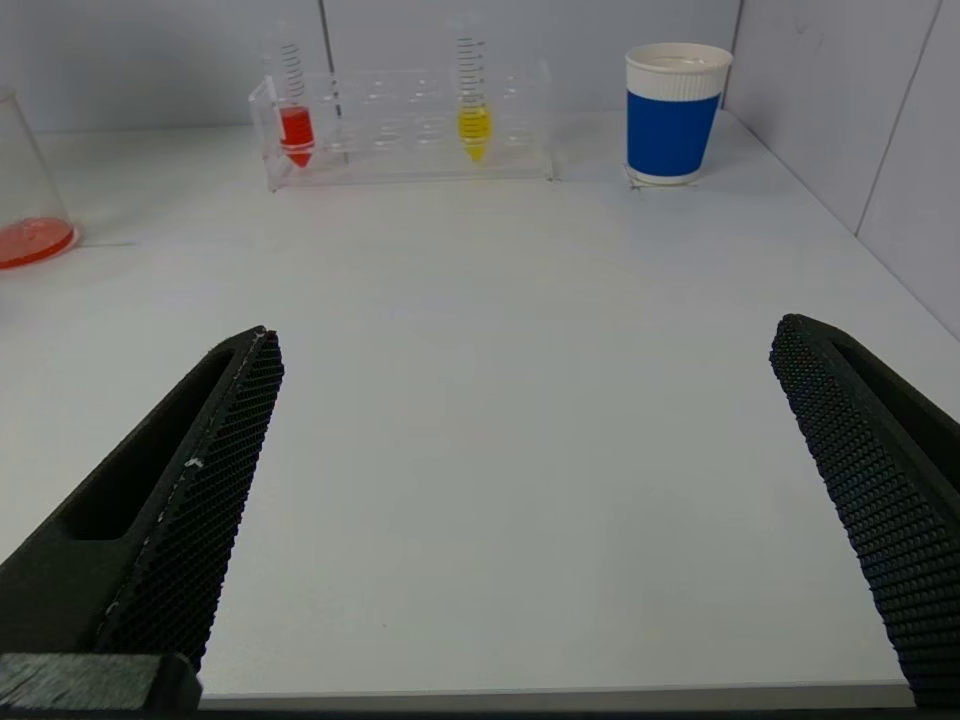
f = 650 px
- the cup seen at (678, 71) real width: 0.063 m
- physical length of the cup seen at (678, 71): 0.111 m
